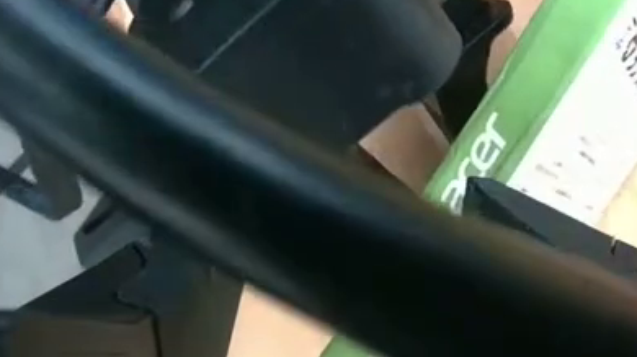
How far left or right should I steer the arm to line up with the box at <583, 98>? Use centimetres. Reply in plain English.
The left/right displacement of the box at <583, 98> relative to the tool tip is 4.8 centimetres right.
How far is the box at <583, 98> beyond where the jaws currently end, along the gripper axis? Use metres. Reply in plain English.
Along the tool axis, the box at <583, 98> sits beyond the tool tip by 0.016 metres.
